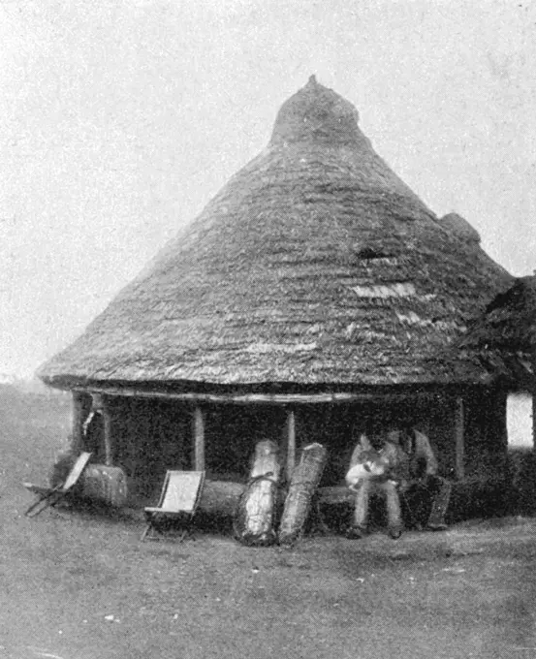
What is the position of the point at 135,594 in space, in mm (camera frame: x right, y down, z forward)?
(-1426, 2847, 8312)

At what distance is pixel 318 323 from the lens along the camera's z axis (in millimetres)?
12289

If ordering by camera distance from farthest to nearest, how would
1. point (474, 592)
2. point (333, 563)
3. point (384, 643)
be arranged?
point (333, 563) → point (474, 592) → point (384, 643)

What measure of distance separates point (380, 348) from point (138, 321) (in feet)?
15.9

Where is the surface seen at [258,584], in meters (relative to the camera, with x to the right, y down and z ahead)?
(-0.11, 2.86, 8.66)

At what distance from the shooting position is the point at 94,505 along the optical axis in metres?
13.5

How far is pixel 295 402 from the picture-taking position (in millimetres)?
11727

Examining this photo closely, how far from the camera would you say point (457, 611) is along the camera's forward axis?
7410 millimetres

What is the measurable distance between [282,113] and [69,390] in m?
7.86

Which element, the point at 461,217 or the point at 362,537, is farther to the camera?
the point at 461,217

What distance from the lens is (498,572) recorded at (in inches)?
345

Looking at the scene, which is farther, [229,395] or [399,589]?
[229,395]

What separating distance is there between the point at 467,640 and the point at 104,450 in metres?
10.7

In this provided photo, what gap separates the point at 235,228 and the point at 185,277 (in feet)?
4.56

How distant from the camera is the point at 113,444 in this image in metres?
14.6

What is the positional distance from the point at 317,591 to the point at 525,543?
3326 mm

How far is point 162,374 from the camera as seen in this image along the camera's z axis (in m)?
12.3

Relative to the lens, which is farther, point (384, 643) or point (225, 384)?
point (225, 384)

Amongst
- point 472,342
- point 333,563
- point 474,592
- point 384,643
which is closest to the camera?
point 384,643

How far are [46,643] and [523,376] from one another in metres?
8.19

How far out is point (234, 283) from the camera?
13656mm

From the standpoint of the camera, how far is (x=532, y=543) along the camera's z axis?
10.0m

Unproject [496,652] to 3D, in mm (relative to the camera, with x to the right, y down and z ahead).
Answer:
(1862, 2631, 6301)
